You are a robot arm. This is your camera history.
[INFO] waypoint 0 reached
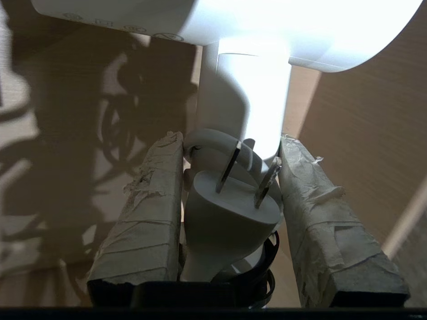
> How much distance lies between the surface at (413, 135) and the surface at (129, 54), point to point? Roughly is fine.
roughly 20 centimetres
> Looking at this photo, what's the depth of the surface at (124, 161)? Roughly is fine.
roughly 24 centimetres
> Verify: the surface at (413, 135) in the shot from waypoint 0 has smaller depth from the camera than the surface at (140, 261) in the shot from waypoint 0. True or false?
false
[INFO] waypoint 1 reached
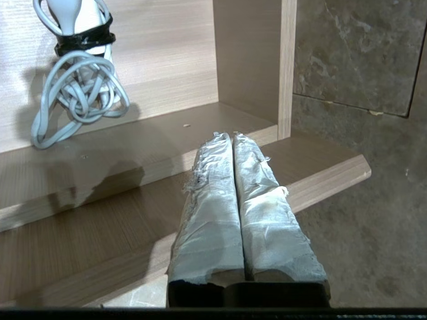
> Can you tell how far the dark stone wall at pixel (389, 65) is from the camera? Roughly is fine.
roughly 29 centimetres
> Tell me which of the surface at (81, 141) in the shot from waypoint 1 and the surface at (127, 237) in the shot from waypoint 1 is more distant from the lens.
the surface at (81, 141) in the shot from waypoint 1
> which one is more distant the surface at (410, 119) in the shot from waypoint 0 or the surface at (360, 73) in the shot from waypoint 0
the surface at (360, 73) in the shot from waypoint 0
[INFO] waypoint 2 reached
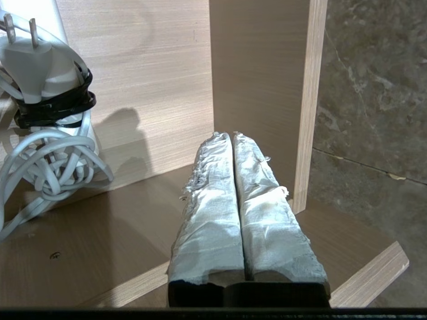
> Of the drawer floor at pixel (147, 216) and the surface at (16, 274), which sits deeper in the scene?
the drawer floor at pixel (147, 216)
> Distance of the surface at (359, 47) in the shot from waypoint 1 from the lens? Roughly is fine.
roughly 31 centimetres
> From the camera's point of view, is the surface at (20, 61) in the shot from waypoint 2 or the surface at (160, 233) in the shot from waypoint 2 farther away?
the surface at (160, 233) in the shot from waypoint 2
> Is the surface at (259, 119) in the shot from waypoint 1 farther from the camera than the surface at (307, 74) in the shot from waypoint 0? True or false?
true
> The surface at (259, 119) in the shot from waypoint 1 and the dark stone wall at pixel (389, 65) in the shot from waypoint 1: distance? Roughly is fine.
roughly 14 centimetres
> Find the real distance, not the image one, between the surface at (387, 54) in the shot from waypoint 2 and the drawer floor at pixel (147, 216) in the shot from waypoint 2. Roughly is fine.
roughly 25 centimetres
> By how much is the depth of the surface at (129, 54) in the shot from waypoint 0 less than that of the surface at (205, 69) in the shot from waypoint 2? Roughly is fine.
9 centimetres
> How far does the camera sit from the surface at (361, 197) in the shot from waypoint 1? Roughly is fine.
roughly 37 centimetres
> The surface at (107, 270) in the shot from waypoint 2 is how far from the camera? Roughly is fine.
roughly 18 centimetres
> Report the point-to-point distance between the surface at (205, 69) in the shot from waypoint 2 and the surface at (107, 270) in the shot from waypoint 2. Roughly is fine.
roughly 20 centimetres
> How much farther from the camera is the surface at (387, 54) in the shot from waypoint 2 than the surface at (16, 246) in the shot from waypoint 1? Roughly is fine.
8 centimetres
